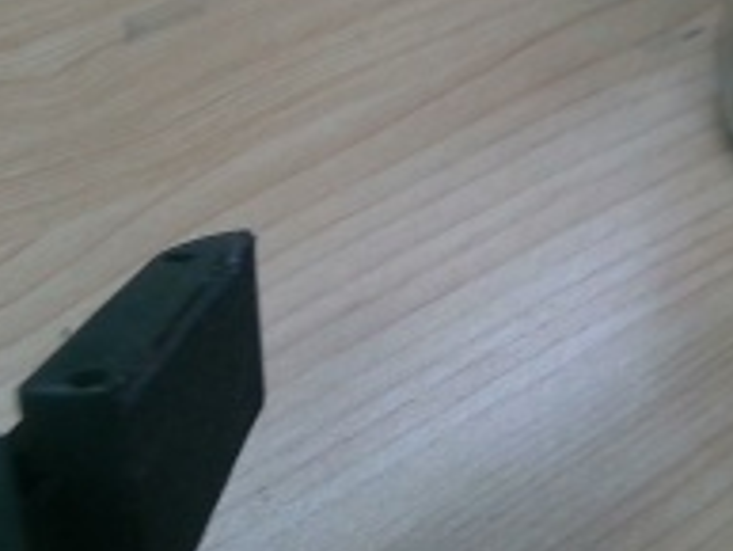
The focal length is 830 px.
Seen from the camera, point (465, 172) lies at a depth of 172 mm.
Point (47, 298) is at a depth of 162 mm.
Relative to the camera, point (324, 340) sits at a depth of 151 mm.
The distance from the camera to point (727, 332) comes out to 144 mm.
The estimated depth of point (309, 435) from the camera is 140 mm.
